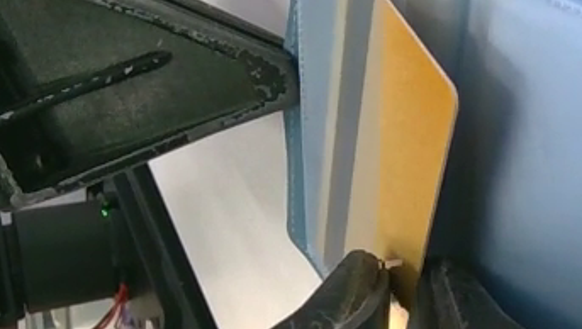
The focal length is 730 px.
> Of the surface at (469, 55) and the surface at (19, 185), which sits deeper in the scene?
the surface at (19, 185)
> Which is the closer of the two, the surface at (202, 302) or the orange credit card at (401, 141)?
the orange credit card at (401, 141)
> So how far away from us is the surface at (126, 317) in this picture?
48 centimeters
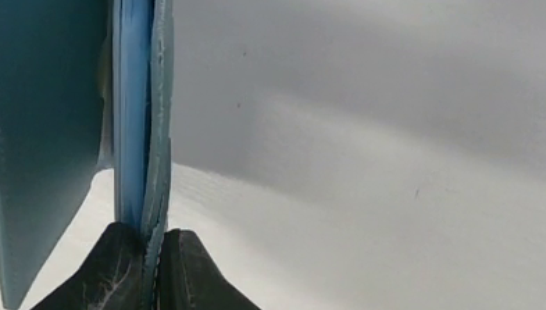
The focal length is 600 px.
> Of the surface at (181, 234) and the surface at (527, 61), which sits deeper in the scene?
the surface at (527, 61)
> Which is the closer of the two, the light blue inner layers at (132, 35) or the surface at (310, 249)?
the light blue inner layers at (132, 35)
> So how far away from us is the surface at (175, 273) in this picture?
10 centimeters
